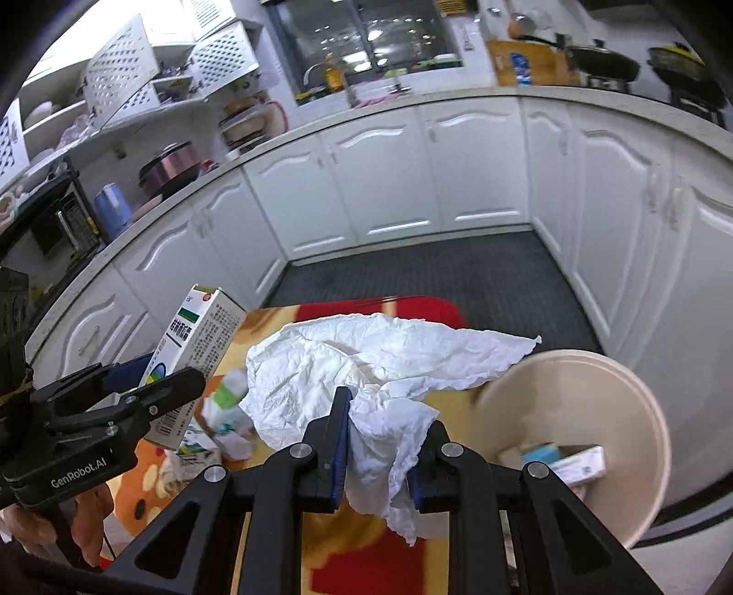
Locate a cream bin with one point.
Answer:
(642, 412)

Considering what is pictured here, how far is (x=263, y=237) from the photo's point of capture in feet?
4.58

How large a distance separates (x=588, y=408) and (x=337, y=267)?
1345 mm

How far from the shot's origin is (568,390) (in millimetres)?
309

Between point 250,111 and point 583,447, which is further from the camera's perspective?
point 250,111

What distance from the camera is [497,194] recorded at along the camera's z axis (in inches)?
45.08

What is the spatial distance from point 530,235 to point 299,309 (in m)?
1.29

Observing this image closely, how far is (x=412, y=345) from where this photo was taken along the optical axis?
11.3cm

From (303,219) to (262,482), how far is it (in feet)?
4.95

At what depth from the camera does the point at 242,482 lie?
66 millimetres

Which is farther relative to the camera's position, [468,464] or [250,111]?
[250,111]

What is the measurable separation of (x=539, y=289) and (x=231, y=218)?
1.37 meters

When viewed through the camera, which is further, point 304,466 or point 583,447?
point 583,447

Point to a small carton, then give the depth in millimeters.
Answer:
(197,336), 136 millimeters

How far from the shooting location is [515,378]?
30.0 cm

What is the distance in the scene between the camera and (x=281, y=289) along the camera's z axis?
4.913 ft

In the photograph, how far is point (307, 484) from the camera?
0.07m

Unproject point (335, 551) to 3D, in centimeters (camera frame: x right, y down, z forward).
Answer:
(-2.6, 17.1, 16.3)

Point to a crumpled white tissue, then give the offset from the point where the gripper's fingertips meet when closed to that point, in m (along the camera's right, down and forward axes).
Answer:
(366, 366), offset (-0.002, -0.019, -0.012)

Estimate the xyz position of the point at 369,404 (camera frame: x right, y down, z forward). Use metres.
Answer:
(0.000, 0.027, 0.095)
